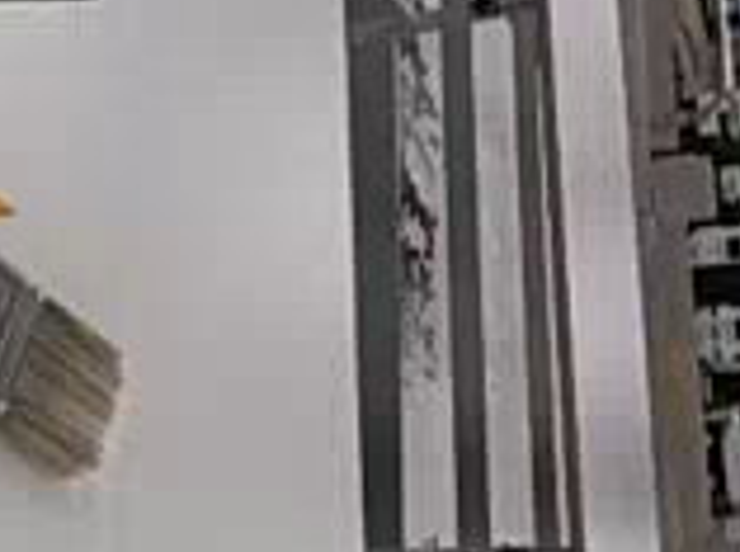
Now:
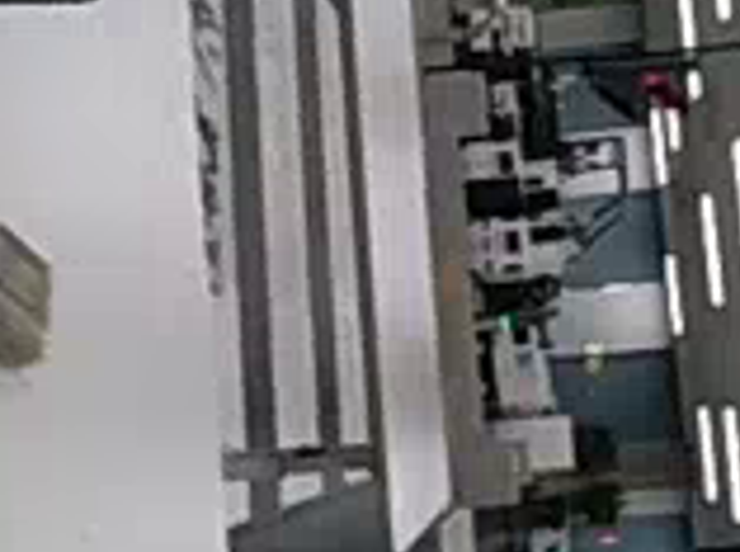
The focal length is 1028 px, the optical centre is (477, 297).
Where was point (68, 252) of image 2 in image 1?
[162, 333]
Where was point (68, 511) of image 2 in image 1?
out of view
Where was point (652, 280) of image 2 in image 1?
out of view
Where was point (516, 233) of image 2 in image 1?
out of view
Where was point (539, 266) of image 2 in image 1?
out of view
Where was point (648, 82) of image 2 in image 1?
out of view
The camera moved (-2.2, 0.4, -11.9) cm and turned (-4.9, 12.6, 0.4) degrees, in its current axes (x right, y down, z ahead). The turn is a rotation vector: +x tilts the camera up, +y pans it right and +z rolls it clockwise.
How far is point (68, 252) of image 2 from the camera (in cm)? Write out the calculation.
In image 1: (162, 333)
Lens distortion: small
Without the rotation = (162, 333) rotated by (4.9, -12.6, -0.4) degrees = (-108, 247)
Disparity in x = -108 − 68 = -176 px
Pixels from centre = -108 − 477 = -585 px
Depth = (focal length × move right − pixels from centre × move ahead) / disparity = (1028 × (-2.2) − (-585) × (-11.9)) / (-176) = (-2261.6 − 6961.5) / (-176) = -9223.1 / (-176) = 52.4 cm
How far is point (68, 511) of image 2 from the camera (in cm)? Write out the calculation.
In image 1: out of view, so can't triangulate
Estimated depth ≈ 49.8 cm
